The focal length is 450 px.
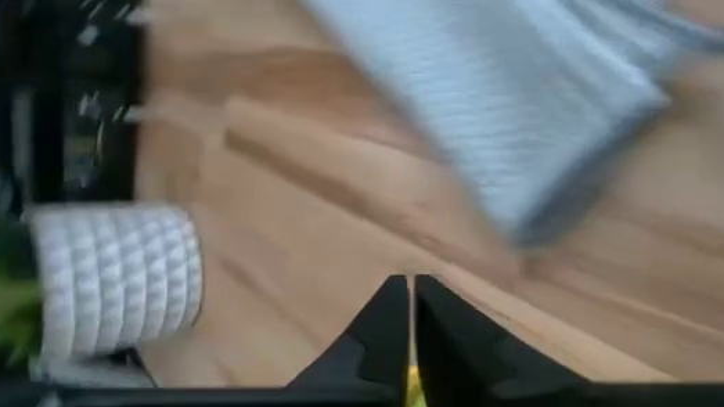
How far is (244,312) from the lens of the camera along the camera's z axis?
360mm

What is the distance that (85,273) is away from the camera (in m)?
0.338

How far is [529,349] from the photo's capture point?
0.067 m

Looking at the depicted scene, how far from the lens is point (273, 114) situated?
31.7cm

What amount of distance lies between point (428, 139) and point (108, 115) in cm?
44.8

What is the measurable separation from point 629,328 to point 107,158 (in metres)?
0.561

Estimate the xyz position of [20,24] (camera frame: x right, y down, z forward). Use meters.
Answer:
(-0.348, -0.182, 0.464)

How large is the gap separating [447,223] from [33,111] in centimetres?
51.7

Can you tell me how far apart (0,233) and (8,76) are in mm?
214

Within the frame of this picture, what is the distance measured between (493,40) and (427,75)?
1.44 inches

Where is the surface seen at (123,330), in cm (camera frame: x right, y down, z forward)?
(-19.9, 10.6, 37.4)

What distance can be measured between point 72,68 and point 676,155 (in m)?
0.557

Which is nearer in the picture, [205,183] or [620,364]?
[620,364]

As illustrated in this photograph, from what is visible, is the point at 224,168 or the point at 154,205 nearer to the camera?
the point at 224,168

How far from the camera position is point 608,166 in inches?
6.37

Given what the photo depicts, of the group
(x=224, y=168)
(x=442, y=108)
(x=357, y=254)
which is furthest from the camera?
(x=224, y=168)

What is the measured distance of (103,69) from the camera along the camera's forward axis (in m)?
0.501

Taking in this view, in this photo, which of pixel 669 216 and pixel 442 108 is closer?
pixel 669 216

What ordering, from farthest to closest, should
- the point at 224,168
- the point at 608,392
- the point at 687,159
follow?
1. the point at 224,168
2. the point at 687,159
3. the point at 608,392

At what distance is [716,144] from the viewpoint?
139 millimetres

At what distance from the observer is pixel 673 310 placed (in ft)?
0.490

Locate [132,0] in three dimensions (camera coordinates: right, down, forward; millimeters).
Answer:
(-245, -216, 486)

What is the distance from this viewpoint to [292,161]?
0.989 ft
